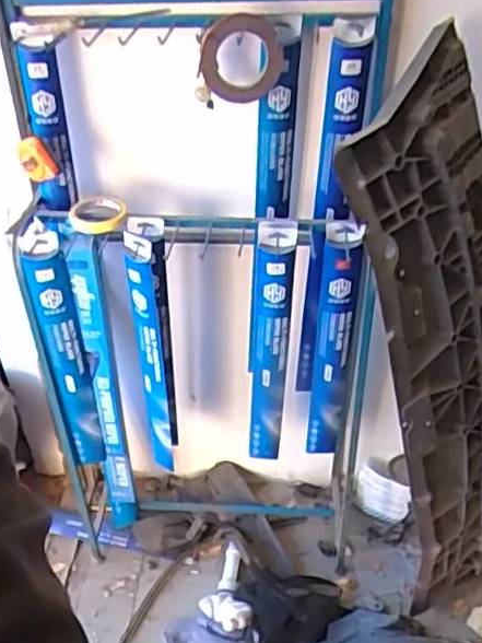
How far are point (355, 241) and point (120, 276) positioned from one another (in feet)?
1.613

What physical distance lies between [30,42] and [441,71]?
596 millimetres

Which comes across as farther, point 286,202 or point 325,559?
point 325,559

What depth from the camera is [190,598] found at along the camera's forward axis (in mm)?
1533

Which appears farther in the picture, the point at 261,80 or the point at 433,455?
the point at 433,455

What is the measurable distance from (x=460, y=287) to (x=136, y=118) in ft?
2.041

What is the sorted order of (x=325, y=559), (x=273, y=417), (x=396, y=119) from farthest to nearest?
(x=325, y=559) > (x=273, y=417) > (x=396, y=119)

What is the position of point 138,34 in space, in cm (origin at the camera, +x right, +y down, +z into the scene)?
(-15.7, -42.6, 112.1)

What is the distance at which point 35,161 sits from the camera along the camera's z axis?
1132 millimetres

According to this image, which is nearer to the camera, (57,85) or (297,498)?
(57,85)

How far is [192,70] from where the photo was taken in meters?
1.107

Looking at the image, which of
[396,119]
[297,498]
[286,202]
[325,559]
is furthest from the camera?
[297,498]

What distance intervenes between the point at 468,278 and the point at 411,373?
0.610 ft

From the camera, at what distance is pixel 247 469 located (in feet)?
5.833

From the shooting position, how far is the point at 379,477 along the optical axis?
5.493ft

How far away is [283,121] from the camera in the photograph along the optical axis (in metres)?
1.168

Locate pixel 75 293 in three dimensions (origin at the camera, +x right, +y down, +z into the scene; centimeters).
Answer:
(-28.1, -4.5, 120.0)

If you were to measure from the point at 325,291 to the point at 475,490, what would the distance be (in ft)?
1.827

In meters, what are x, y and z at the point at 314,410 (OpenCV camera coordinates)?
(0.146, 0.181, 1.414)

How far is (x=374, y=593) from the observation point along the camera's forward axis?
155.0 cm

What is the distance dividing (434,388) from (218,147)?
556 millimetres

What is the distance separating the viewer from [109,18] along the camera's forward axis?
3.657 feet

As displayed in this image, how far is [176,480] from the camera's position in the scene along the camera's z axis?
1.772 meters
